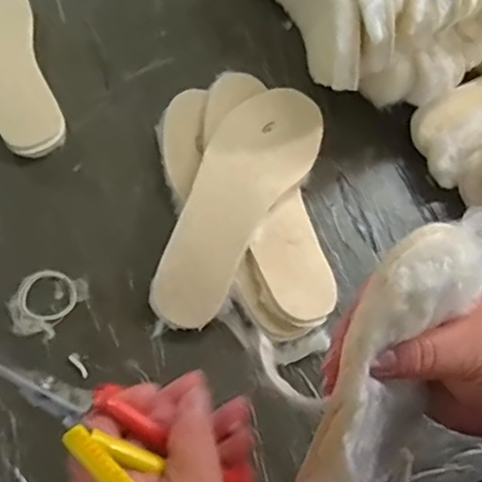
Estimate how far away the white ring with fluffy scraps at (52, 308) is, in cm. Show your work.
Opposite edges: (9, 299), (87, 299)
True size ≈ 7.3 cm
Size in the image = 87 - 9 = 78 px
Focal length ≈ 590 px
Distance from the camera = focal length × true size / size in the image = 590 × 7.3 / 78 = 55.2 cm
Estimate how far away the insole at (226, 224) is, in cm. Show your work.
Opposite edges: (300, 91), (157, 316)
True size ≈ 25.4 cm
Size in the image = √((300 - 157)² + (316 - 91)²) = 267 px
Distance from the camera = focal length × true size / size in the image = 590 × 25.4 / 267 = 56.1 cm
